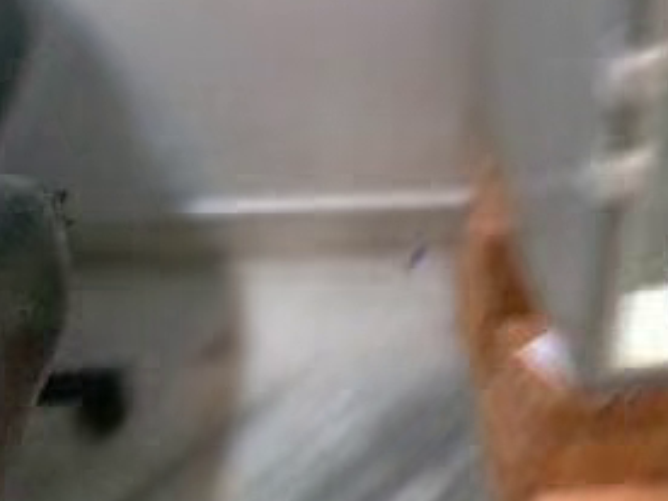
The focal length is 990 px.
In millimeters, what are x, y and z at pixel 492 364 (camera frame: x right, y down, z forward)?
(154, 110, 978)

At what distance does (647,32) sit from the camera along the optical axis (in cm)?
60.7

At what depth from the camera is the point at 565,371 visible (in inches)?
33.88

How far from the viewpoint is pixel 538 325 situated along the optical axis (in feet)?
2.970

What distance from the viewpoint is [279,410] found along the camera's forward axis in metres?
1.094

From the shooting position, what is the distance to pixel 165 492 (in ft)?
3.340

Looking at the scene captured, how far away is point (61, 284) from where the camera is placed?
0.335 ft

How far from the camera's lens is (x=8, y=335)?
8.5cm

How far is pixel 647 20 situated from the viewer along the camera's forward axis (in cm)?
60.1

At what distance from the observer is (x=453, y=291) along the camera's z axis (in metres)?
1.226

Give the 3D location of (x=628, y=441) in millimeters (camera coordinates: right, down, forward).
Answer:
(267, 172, 916)

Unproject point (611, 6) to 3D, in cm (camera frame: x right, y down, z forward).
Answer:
(17.6, -15.5, 61.9)
